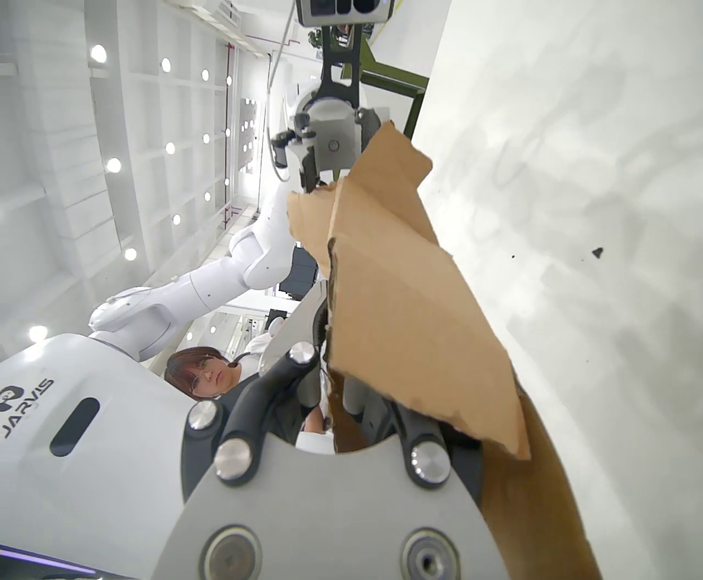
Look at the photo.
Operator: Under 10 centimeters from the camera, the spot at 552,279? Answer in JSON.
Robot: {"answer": false}
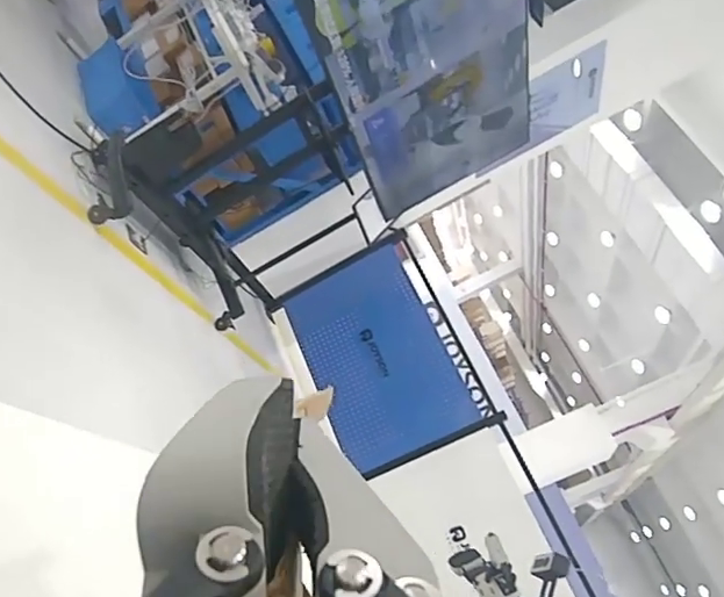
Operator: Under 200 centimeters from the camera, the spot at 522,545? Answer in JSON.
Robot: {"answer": false}
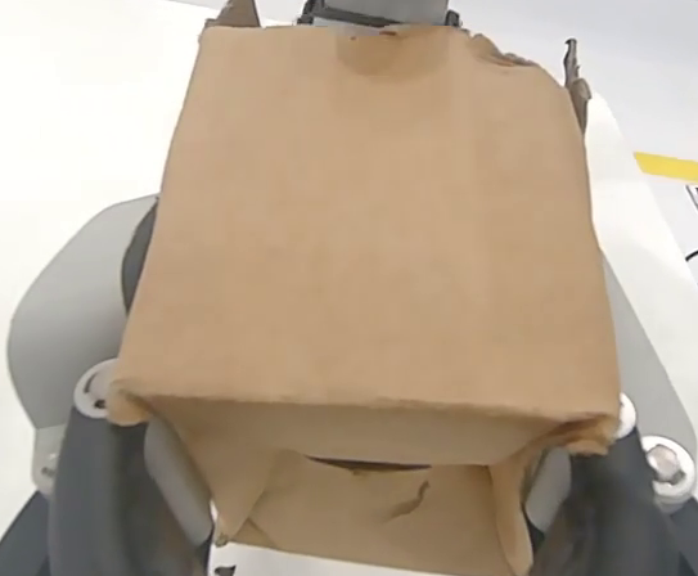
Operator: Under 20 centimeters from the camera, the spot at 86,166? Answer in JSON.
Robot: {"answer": false}
